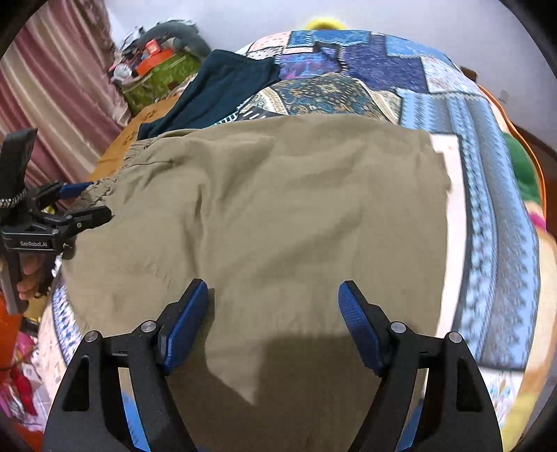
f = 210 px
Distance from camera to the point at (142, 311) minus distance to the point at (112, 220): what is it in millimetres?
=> -51 mm
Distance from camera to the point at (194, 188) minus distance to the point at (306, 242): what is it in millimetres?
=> 25 mm
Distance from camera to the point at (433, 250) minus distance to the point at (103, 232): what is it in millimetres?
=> -20 mm
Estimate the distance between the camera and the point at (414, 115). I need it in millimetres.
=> 247 mm
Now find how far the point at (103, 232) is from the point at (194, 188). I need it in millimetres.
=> 95 mm
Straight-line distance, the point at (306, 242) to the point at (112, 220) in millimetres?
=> 175 mm
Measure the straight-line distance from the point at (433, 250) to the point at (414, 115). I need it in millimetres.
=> 250 mm
